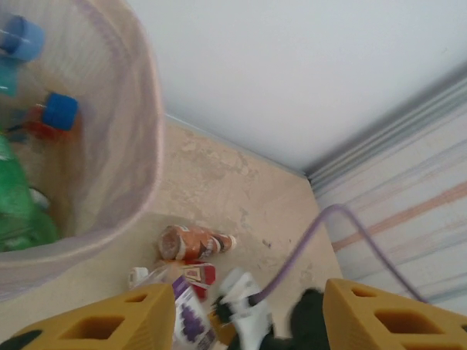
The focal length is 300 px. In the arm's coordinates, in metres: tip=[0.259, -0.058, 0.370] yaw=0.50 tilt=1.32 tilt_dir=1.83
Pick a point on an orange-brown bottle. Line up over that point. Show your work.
Orange-brown bottle: at (189, 242)
Where the gripper would land: below the image
Offset right in the image ≈ 0.147 m
Offset up in the image ≈ 0.225 m
Image right, in the arm's axes = (cos(yaw), sin(yaw)) = (cos(0.50), sin(0.50)) = (0.878, 0.479)
Image up, in the arm's axes = (-sin(yaw), cos(yaw)) = (-0.479, 0.878)
Move = offset right × image right + offset up × image up = 0.147 × (0.878, 0.479) + 0.225 × (-0.479, 0.878) = (0.021, 0.268) m
Target = tip + move = (0.259, -0.058) + (0.021, 0.268) = (0.280, 0.210) m
Distance to move = √(0.021² + 0.268²) = 0.269 m
Lined up to begin with (within 0.02 m)? 0.269 ≥ 0.02, so no
